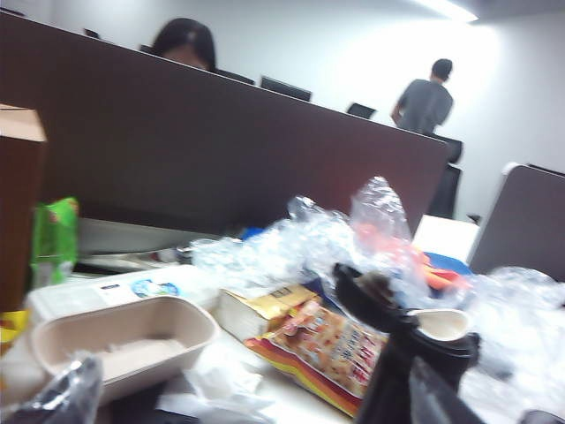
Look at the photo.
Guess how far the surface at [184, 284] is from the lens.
It's roughly 60.4 centimetres from the lens.
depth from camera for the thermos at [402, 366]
Roughly 28.9 centimetres.
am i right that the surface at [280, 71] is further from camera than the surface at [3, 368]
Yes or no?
yes
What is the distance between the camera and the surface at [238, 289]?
The surface at [238, 289] sits about 59.5 centimetres away.
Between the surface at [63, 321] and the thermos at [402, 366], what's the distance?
It's about 34.7 centimetres.
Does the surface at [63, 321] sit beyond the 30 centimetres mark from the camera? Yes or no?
yes
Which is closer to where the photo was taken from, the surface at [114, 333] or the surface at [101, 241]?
The nearer one is the surface at [114, 333].
